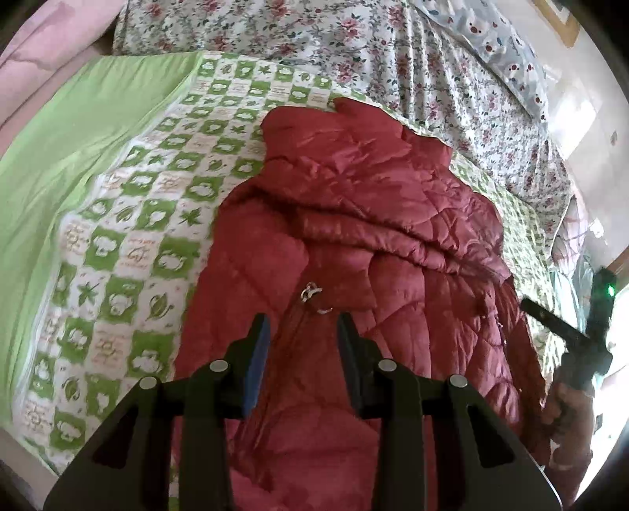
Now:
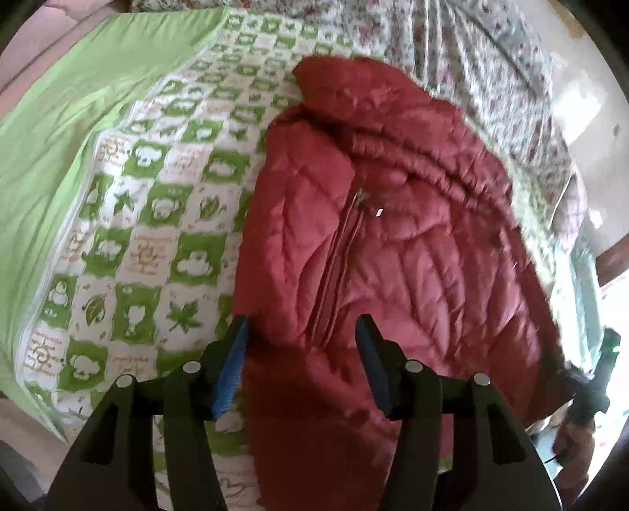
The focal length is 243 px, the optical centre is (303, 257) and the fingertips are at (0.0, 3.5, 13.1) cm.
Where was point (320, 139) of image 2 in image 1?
[271, 224]
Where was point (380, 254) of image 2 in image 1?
[324, 358]
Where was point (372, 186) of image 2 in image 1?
[325, 276]
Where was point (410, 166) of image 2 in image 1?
[374, 244]
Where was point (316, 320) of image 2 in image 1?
[244, 430]
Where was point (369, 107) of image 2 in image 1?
[330, 175]
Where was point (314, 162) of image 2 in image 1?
[257, 258]
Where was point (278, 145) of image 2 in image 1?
[223, 236]
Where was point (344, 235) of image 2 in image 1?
[283, 341]
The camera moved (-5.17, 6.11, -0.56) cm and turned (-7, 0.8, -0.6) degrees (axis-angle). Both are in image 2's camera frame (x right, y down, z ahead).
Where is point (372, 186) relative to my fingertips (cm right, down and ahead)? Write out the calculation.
In image 1: (325, 276)
Lens distortion: too large to triangulate
Depth by eye ≈ 22.7 cm
Right of the camera ≈ 6.8 cm
Down from the camera ≈ -7.0 cm
Offset = (right, down, depth) - fingertips = (6.8, -7.0, 22.7) - (0.0, 3.5, 13.1) = (6.8, -10.5, 9.6) cm
Is that point where the fingertips would close? no
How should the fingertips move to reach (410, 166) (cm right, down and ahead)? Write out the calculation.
In image 1: (374, 244)
Lens distortion: too large to triangulate
Depth by eye ≈ 24.5 cm
Right of the camera ≈ 12.2 cm
Down from the camera ≈ -10.5 cm
Offset = (right, down, depth) - fingertips = (12.2, -10.5, 24.5) - (0.0, 3.5, 13.1) = (12.2, -14.0, 11.4) cm
Is that point where the fingertips would close? no
